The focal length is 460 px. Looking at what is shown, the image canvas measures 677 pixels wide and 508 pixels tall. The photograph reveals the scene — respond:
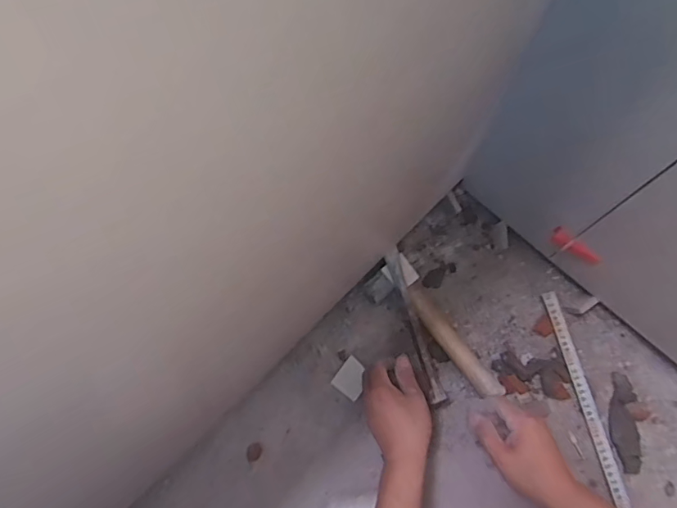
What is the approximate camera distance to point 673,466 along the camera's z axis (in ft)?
2.120

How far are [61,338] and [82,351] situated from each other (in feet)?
0.112

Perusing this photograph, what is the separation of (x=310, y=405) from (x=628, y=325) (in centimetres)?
48.2

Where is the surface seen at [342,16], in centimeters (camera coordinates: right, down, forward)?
(0.5, -26.4, 51.3)

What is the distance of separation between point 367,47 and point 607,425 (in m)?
0.602

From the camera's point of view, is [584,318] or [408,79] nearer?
[408,79]

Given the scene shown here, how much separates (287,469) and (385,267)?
0.317 meters

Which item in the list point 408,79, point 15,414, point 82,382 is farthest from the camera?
point 82,382

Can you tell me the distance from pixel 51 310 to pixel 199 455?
304mm

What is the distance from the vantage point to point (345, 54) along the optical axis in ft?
1.794

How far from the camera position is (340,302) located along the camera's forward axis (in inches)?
28.22

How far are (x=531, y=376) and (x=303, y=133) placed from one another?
18.45 inches

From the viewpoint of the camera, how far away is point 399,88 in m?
0.557

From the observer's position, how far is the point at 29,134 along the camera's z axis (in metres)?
0.633

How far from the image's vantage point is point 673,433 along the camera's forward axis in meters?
0.662

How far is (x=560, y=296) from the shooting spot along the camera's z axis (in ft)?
2.346

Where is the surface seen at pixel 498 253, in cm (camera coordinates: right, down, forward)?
(26.1, -0.1, 75.0)

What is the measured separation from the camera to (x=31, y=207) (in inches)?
25.91

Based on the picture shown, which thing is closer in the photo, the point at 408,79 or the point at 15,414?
the point at 408,79

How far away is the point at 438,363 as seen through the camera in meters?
0.691

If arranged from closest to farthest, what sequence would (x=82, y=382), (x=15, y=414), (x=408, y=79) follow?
(x=408, y=79), (x=15, y=414), (x=82, y=382)

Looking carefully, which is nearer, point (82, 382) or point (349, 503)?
point (349, 503)

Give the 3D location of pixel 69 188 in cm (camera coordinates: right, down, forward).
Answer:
(-39.9, -9.8, 68.6)
